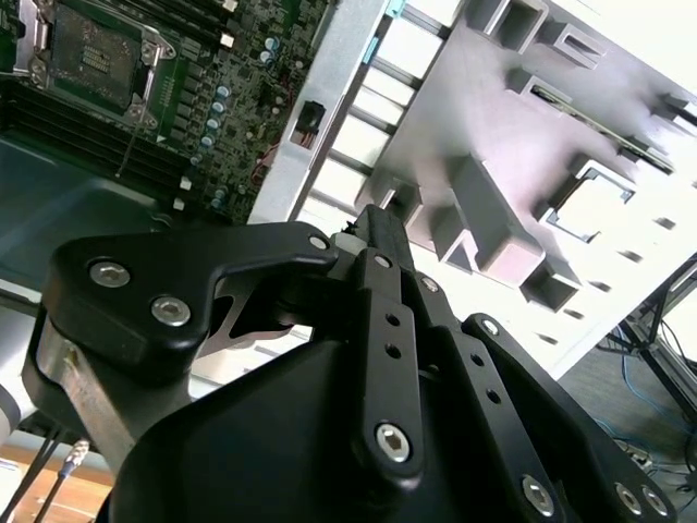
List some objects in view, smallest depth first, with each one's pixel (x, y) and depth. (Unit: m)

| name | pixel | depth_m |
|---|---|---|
| metal server chassis | [396, 408] | 0.069 |
| black cable connector | [309, 119] | 0.181 |
| grey plastic holder | [506, 253] | 0.240 |
| grey plastic holder | [513, 24] | 0.286 |
| grey plastic holder | [582, 49] | 0.294 |
| grey plastic holder | [521, 82] | 0.310 |
| green motherboard | [185, 104] | 0.323 |
| grey plastic holder | [583, 168] | 0.343 |
| grey plastic holder | [553, 283] | 0.401 |

